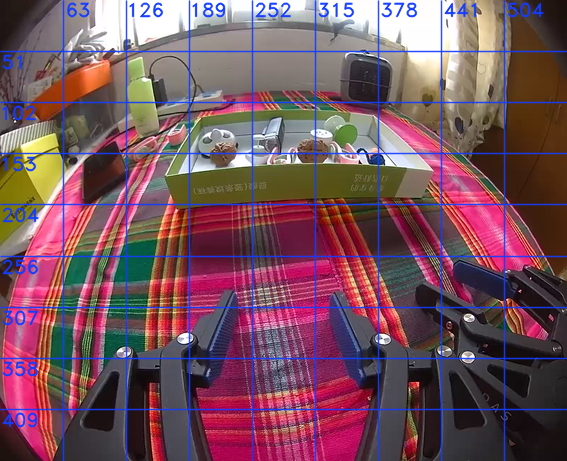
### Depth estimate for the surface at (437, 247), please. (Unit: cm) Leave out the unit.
15.4

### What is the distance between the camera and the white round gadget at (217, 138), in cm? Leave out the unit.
22.2

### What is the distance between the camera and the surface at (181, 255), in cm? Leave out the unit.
14.6

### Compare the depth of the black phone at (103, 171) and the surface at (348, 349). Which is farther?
black phone at (103, 171)

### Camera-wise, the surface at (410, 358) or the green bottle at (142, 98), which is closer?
surface at (410, 358)

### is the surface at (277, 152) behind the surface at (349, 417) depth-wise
yep

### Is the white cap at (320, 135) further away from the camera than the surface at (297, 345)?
yep

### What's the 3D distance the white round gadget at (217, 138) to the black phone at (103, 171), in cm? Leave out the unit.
18.0

